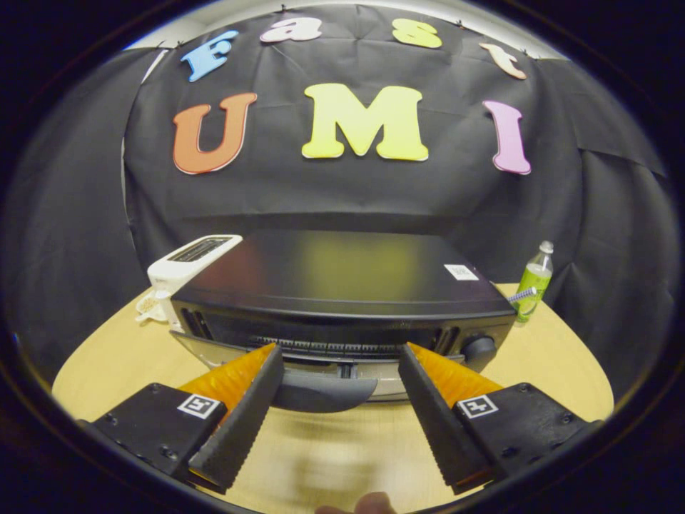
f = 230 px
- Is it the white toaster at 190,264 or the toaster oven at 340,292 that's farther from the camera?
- the white toaster
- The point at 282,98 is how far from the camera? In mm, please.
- 492 mm
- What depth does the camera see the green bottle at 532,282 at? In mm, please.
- 314 mm
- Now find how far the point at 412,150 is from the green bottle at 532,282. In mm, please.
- 474 mm
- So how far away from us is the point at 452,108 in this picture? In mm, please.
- 489 mm
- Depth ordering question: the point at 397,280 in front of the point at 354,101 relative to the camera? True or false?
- true
